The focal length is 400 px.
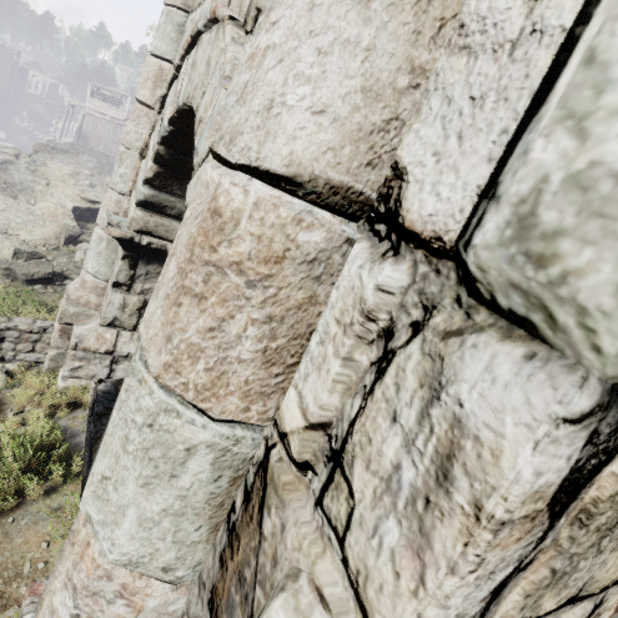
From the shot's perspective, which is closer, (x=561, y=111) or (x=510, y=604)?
(x=561, y=111)

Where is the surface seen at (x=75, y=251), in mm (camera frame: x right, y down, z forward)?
(-6994, -1734, 12040)

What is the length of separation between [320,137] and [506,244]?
1.67ft

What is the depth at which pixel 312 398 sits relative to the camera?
100cm

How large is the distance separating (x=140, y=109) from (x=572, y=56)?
6135 mm

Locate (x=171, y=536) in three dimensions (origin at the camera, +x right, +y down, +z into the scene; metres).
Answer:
(-0.41, 0.68, 1.23)

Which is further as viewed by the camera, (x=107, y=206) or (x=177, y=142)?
(x=107, y=206)

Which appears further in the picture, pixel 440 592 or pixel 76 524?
pixel 76 524

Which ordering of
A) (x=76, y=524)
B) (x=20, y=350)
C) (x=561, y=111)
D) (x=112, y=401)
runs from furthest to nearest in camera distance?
(x=20, y=350), (x=112, y=401), (x=76, y=524), (x=561, y=111)

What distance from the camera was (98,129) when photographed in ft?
169

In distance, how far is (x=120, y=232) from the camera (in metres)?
5.24

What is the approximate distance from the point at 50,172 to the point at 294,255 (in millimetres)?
21915

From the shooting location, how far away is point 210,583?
124 cm

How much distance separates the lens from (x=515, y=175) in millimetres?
590

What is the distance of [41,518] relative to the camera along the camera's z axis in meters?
4.10

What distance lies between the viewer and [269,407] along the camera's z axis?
111 centimetres

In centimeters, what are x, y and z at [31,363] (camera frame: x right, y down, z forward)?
(-441, 87, 645)

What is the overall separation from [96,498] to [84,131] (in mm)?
61696

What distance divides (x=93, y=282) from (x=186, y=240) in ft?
19.4

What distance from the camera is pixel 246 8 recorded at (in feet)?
8.29

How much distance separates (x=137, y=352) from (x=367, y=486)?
2.76 ft

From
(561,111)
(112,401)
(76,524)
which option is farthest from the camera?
(112,401)

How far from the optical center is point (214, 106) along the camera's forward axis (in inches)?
94.9
